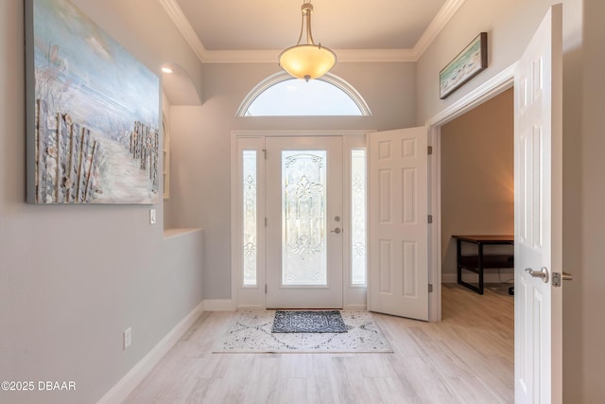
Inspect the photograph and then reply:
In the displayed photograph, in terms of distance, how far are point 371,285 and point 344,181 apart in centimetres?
124

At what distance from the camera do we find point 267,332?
112 inches

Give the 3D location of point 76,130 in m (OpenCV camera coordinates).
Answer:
(-1.10, -0.35, 1.43)

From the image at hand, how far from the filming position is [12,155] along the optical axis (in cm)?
119

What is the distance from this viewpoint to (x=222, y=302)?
3414mm

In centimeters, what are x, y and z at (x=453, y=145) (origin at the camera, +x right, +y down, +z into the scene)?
(237, -89, 462)

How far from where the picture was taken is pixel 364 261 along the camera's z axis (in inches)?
137

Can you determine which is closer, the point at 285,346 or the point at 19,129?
the point at 19,129

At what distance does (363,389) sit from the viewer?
6.51 ft

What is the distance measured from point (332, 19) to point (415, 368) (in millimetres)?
3049

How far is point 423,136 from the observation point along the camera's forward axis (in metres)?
3.05

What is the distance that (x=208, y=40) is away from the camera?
121 inches

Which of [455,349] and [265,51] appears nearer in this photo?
[455,349]

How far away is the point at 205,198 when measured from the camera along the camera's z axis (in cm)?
338

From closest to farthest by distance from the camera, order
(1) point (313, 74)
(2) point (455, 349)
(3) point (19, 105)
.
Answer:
1. (3) point (19, 105)
2. (1) point (313, 74)
3. (2) point (455, 349)

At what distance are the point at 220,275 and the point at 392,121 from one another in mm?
2698

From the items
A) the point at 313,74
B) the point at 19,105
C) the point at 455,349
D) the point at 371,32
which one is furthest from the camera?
the point at 371,32

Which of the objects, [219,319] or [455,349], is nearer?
[455,349]

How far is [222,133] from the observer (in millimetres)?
3389

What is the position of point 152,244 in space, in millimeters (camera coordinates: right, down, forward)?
(-1153, 327, 2258)

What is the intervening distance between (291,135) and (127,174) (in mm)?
1914

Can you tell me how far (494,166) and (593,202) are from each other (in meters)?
3.80

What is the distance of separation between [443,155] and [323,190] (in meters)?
2.38
